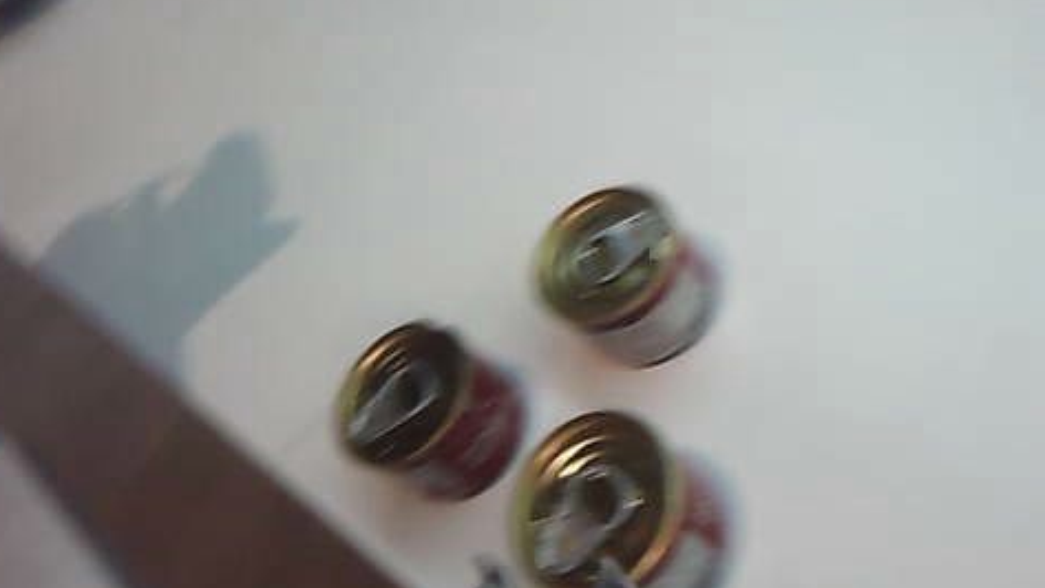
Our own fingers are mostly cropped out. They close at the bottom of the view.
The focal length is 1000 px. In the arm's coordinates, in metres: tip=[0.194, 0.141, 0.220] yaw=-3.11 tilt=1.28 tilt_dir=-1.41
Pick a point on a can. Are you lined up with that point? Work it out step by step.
Can: at (604, 491)
Where the gripper would land if it went straight down: below the picture
Gap right in the picture ≈ -0.079 m
Gap up in the picture ≈ 0.087 m
Picture right, in the arm's axes = (cos(yaw), sin(yaw)) = (cos(-3.11), sin(-3.11)) = (-1.000, -0.032)
Picture up, in the arm's axes = (-sin(yaw), cos(yaw)) = (0.032, -1.000)
Move = gap right * picture right + gap up * picture up = -0.079 * (-1.000, -0.032) + 0.087 * (0.032, -1.000) = (0.082, -0.084) m
New position = tip + move = (0.194, 0.141) + (0.082, -0.084) = (0.276, 0.057) m
Length of the move = sqrt(0.082^2 + (-0.084)^2) = 0.117 m
Lined up (within 0.02 m)? 0.117 >= 0.02, so no
